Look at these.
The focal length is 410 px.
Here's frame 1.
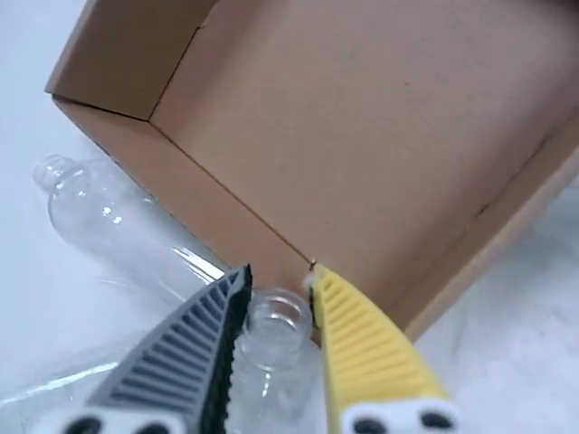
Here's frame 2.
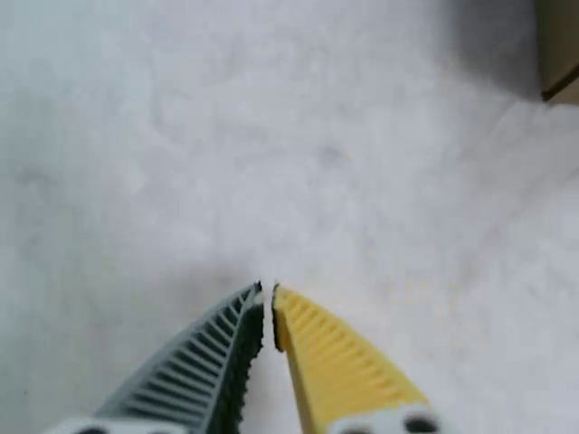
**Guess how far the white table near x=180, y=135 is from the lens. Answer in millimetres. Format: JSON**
{"estimate_mm": 162}

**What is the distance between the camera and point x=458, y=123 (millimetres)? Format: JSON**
{"estimate_mm": 157}

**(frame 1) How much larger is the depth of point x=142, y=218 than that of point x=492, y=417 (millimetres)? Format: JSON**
{"estimate_mm": 48}

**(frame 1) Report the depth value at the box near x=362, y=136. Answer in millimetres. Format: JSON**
{"estimate_mm": 166}

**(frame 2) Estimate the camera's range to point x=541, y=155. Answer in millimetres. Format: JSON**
{"estimate_mm": 156}

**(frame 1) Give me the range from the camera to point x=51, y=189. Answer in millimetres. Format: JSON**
{"estimate_mm": 222}

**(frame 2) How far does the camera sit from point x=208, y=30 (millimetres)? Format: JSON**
{"estimate_mm": 166}

